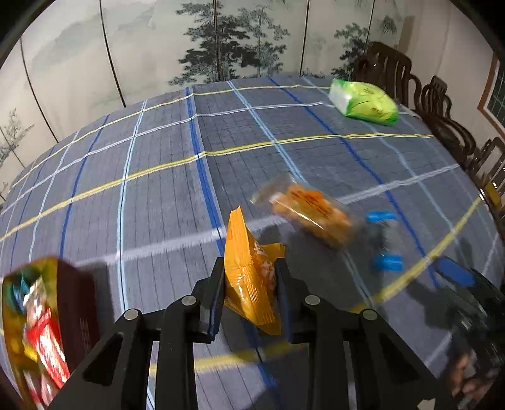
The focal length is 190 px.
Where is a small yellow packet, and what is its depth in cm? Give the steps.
Location: (249, 272)
Edge pixels: (224, 269), (274, 271)
Size in pixels = sqrt((274 - 224)**2 + (271 - 269)**2) = 50 px
Actual size ~ 2.7 cm
Depth = focal length * actual size / size in pixels = 190 * 2.7 / 50 = 10.3 cm
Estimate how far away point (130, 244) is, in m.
0.164
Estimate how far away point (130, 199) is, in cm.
19.4
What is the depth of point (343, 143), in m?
0.254
